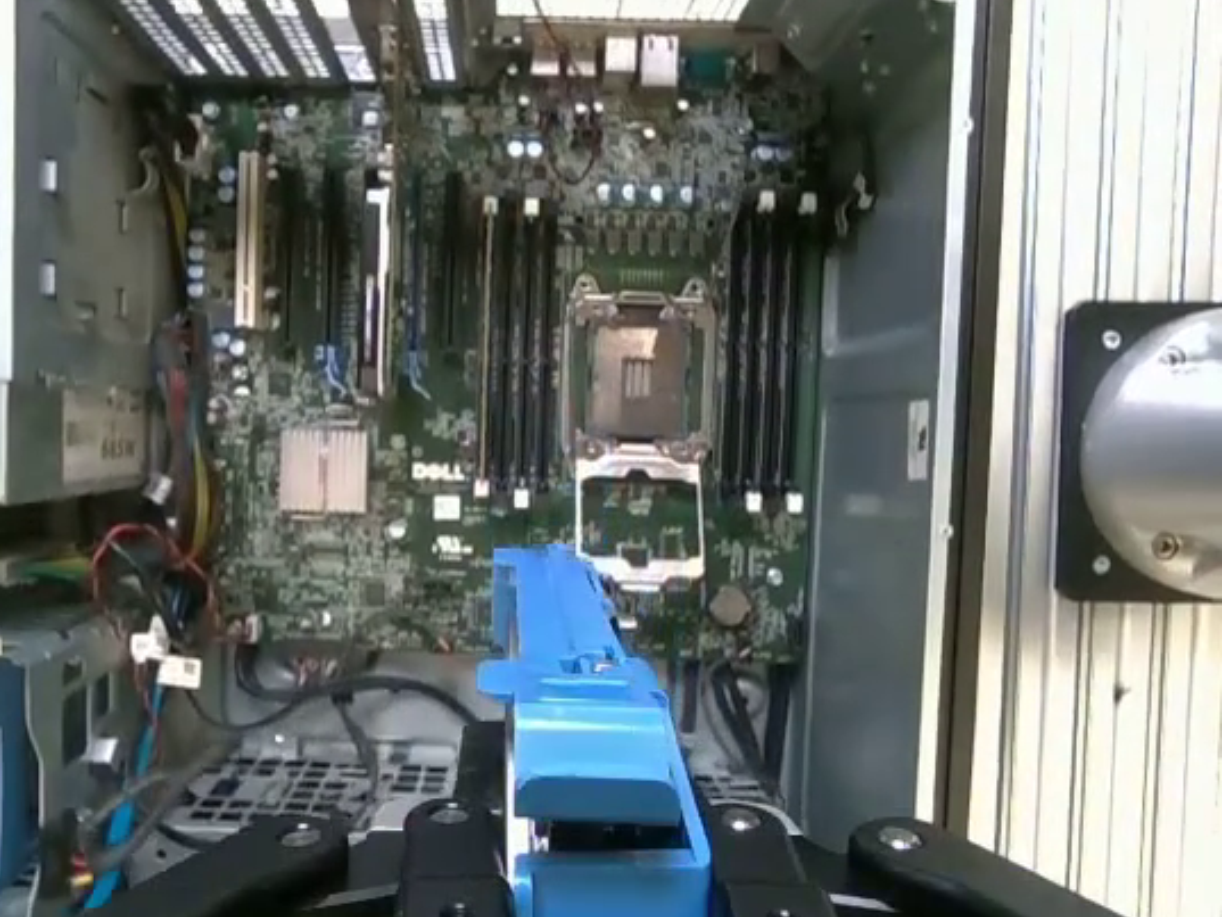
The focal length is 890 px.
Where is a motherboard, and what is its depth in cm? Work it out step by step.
Position in the image: (510, 312)
Edges: (211, 353), (812, 360)
Span in pixels = √((812 − 211)² + (360 − 353)²) = 601 px
True span ≈ 30.4 cm
Depth = focal length × true span ÷ span in pixels = 890 × 30.4 ÷ 601 = 45.0 cm
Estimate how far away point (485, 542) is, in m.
0.460
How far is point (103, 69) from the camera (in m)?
0.371
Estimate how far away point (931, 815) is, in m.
0.315
